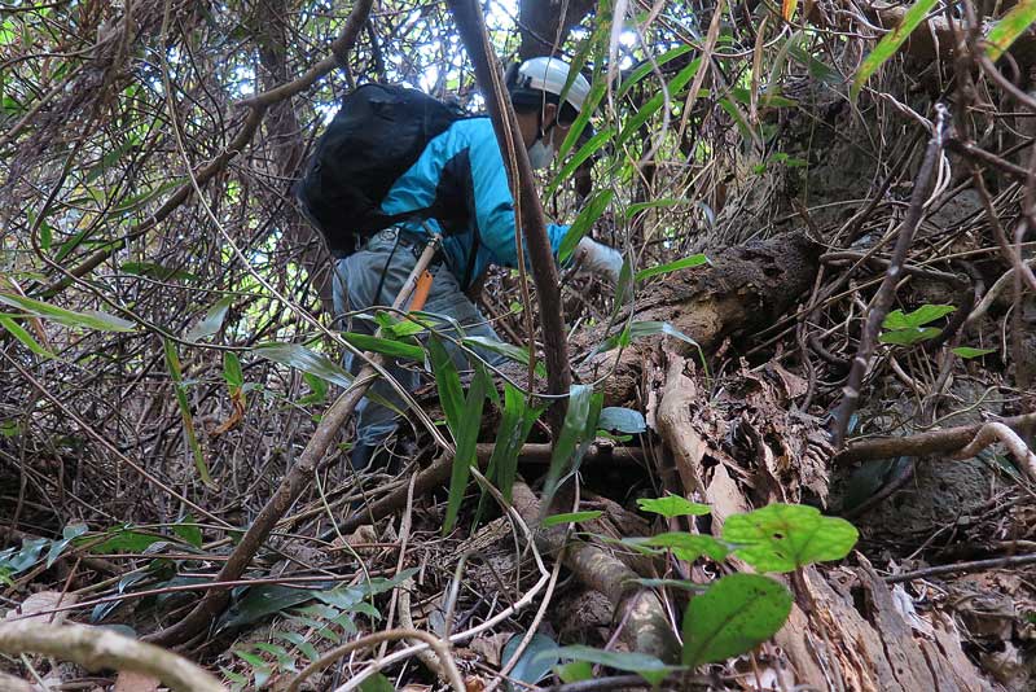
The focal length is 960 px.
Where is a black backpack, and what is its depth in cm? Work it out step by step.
Position in the image: (368, 161)
Edges: (321, 232), (416, 90)
Size in the image = sqrt((416 - 321)^2 + (232 - 90)^2) = 171 px
Real size: about 52.3 cm
Distance = focal length * real size / size in the image = 960 * 52.3 / 171 = 293.6 cm
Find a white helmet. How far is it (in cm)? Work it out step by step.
Position in the image: (552, 79)
Edges: (518, 69), (588, 92)
Size in the image = sqrt((588 - 518)^2 + (92 - 69)^2) = 74 px
Real size: about 24.3 cm
Distance = focal length * real size / size in the image = 960 * 24.3 / 74 = 315.2 cm
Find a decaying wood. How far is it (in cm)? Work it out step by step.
Position in the image: (712, 305)
Edges: (580, 377), (816, 245)
Size in the image = sqrt((816 - 580)^2 + (377 - 245)^2) = 270 px
Real size: about 70.7 cm
Distance = focal length * real size / size in the image = 960 * 70.7 / 270 = 251.4 cm
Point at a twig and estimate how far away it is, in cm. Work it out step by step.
Position in the image: (288, 486)
Edges: (179, 642), (431, 245)
Size in the image = sqrt((431 - 179)^2 + (642 - 245)^2) = 470 px
Real size: about 94.0 cm
Distance = focal length * real size / size in the image = 960 * 94.0 / 470 = 192.0 cm
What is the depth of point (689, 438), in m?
1.869
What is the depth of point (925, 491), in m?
2.129
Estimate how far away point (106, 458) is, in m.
2.932
